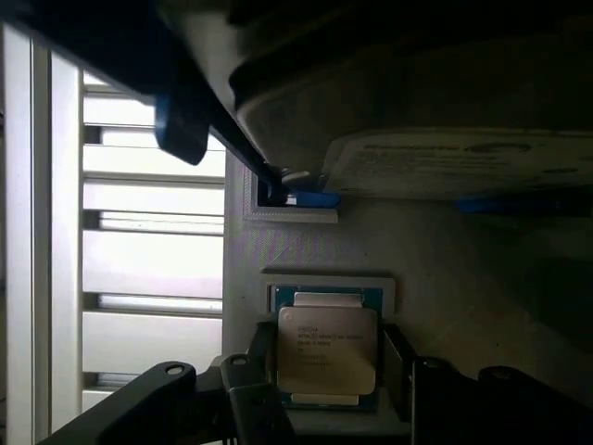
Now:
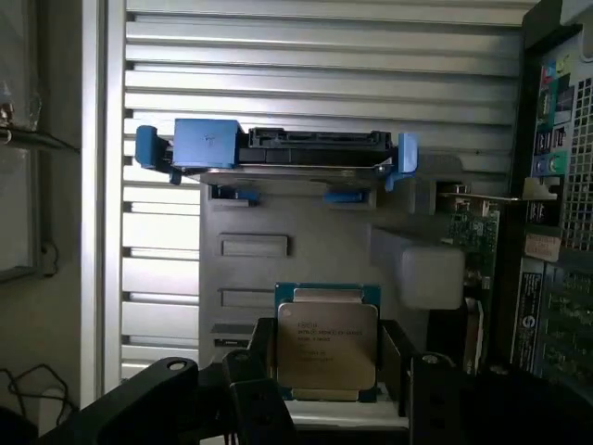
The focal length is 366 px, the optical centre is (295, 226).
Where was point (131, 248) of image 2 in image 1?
[98, 295]
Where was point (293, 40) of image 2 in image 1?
out of view
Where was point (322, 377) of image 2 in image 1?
moved
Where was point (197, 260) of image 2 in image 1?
[219, 316]
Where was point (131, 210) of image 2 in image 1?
[97, 226]
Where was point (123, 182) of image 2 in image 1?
[84, 174]
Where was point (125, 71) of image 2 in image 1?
out of view
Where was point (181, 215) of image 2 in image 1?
[188, 235]
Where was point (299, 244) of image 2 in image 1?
[410, 289]
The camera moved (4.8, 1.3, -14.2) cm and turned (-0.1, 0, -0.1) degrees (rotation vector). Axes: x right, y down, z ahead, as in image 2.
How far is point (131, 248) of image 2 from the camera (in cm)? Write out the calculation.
In image 1: (98, 295)
Lens distortion: small
Without the rotation = (98, 295) rotated by (0.1, 0, 0.1) degrees = (98, 294)
Disparity in y = 294 - 248 = 46 px
Pixels from centre = 294 - 226 = 68 px
Depth = (focal length * move down - pixels from centre * move ahead) / disparity = (366 * 1.3 - 68 * (-14.2)) / 46 = (475.8 - (-965.6)) / 46 = 1441.4 / 46 = 31.3 cm
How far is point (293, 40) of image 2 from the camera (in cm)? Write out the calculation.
In image 1: out of view, so can't triangulate
Depth: about 30.2 cm
